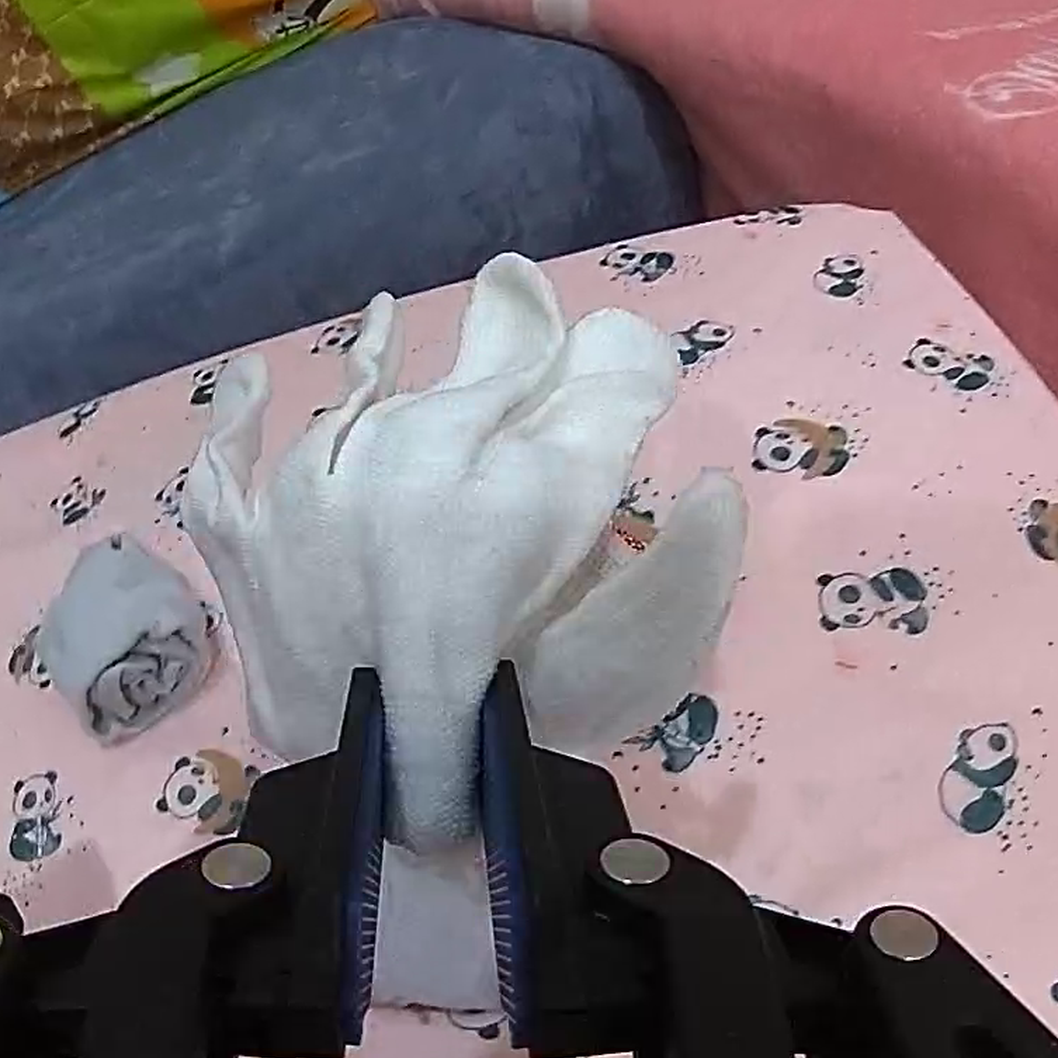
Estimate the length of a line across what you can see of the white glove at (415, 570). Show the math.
Actual size ≈ 7.1 cm
Edge pixels: (238, 651), (632, 472)
Size in pixels = √((632 − 238)² + (651 − 472)²) = 433 px
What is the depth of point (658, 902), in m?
0.070
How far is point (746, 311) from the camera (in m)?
0.341
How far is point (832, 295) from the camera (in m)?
0.333
